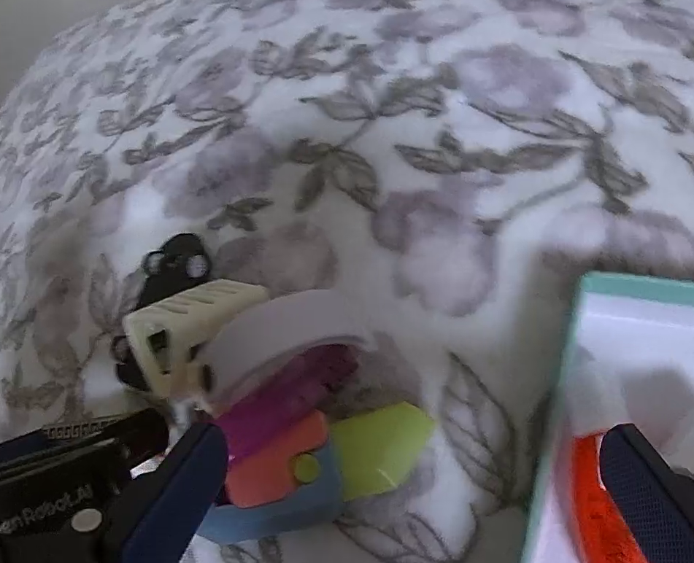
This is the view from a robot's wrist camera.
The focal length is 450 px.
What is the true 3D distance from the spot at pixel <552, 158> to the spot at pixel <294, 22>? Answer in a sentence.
The spot at pixel <294, 22> lies at a distance from the spot at pixel <552, 158> of about 22.1 centimetres.
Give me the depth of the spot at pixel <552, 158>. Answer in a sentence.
From the lens, the spot at pixel <552, 158> is about 18.3 centimetres away.
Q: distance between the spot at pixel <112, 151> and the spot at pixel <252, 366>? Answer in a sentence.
The real-world distance between the spot at pixel <112, 151> and the spot at pixel <252, 366> is approximately 25.1 centimetres.
